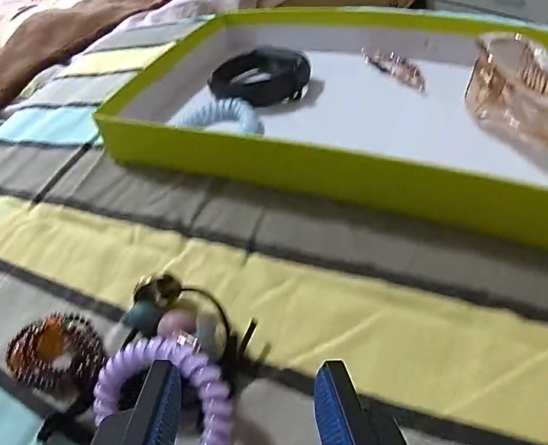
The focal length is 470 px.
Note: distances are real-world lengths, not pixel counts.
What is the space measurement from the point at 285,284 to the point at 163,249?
63 millimetres

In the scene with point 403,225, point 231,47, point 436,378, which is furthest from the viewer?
point 231,47

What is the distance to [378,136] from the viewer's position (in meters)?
0.24

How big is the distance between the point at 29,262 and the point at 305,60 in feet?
0.65

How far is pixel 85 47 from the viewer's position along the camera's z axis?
25.25 inches

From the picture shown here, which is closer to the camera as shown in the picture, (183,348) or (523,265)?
(183,348)

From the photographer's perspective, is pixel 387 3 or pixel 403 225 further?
pixel 387 3

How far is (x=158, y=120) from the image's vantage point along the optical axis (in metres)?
0.29

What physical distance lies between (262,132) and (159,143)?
0.06 metres

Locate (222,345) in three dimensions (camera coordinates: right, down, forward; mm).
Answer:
(-17, 42, 156)

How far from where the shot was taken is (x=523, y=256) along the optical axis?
0.17 m

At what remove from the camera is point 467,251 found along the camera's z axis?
17.7 centimetres

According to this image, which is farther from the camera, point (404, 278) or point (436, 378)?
point (404, 278)

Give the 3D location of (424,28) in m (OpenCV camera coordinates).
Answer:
(0.098, -0.126, 0.276)

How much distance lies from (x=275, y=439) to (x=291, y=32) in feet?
0.91

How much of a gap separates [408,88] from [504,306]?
15.6cm

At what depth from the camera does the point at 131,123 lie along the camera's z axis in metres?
0.24

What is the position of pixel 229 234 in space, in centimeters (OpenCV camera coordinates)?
(-2.0, 0.5, 21.1)

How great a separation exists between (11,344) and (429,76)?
0.897 ft

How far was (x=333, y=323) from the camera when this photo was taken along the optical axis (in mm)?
167

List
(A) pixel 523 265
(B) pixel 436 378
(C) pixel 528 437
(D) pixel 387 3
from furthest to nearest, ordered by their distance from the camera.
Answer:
1. (D) pixel 387 3
2. (A) pixel 523 265
3. (B) pixel 436 378
4. (C) pixel 528 437

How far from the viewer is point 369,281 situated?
0.580 ft

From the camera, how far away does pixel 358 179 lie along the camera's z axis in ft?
0.63
